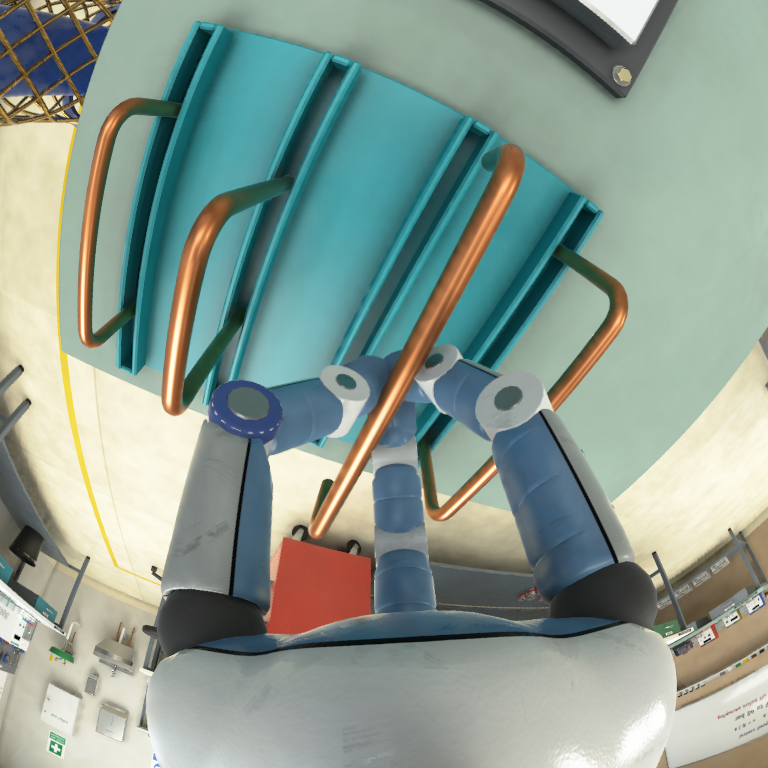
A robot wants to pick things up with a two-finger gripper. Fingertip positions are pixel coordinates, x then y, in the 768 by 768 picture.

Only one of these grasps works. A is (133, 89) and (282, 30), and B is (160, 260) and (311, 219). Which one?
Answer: B

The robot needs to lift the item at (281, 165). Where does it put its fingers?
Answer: [[175, 249], [270, 273]]

